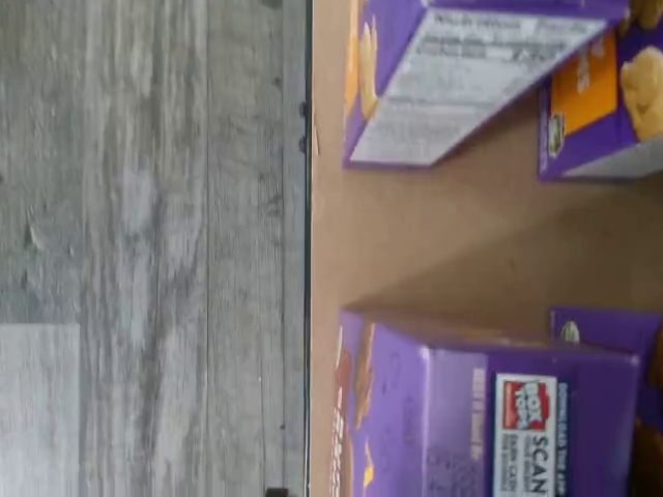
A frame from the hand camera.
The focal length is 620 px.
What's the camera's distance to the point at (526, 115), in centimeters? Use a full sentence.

Measured from the camera, the point at (526, 115) is 33.8 cm away.

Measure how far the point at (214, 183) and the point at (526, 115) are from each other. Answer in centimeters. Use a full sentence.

The distance separating the point at (214, 183) and the point at (526, 115) is roughly 19.0 cm.

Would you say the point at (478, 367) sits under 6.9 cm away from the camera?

No.

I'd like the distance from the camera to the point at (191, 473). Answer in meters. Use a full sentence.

Along the camera's viewing axis, the point at (191, 473) is 0.386 m out.

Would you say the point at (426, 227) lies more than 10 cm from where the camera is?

Yes.

